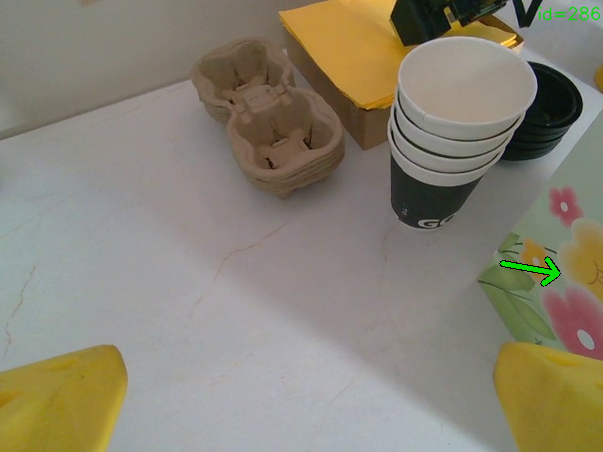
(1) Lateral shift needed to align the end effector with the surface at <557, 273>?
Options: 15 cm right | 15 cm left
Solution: 15 cm right
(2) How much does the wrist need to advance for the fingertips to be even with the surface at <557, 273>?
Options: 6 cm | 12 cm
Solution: 12 cm
